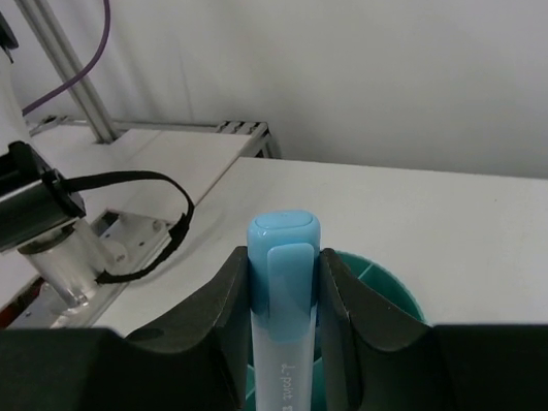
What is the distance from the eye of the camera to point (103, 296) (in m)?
0.435

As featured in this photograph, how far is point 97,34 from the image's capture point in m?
0.726

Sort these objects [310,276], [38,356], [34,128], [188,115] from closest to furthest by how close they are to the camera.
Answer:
[38,356] < [310,276] < [188,115] < [34,128]

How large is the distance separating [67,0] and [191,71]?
0.257m

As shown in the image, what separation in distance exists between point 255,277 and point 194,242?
0.360m

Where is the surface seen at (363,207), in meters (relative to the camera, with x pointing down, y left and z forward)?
(0.002, -0.101, 0.451)

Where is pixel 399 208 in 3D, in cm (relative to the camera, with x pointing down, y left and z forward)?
(0.3, -13.6, 43.4)

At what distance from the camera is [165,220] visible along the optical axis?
1.705 feet

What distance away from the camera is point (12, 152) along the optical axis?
1.208 feet

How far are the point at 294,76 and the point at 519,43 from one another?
0.289 metres

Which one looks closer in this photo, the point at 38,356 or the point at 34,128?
the point at 38,356

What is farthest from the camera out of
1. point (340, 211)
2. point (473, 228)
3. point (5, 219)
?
point (340, 211)

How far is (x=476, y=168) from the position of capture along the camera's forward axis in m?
0.533

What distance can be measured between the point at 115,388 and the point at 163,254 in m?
0.417

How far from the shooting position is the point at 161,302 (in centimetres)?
41.8

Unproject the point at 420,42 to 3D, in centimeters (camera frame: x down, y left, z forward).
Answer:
(-19.3, -17.4, 46.9)

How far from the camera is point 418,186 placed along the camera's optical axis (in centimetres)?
45.4

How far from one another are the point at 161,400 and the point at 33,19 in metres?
0.696

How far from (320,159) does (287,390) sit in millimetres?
532

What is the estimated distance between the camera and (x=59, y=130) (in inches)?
33.58

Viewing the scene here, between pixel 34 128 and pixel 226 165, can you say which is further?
pixel 34 128

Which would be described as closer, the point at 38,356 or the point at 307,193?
the point at 38,356

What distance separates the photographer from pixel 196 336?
76mm
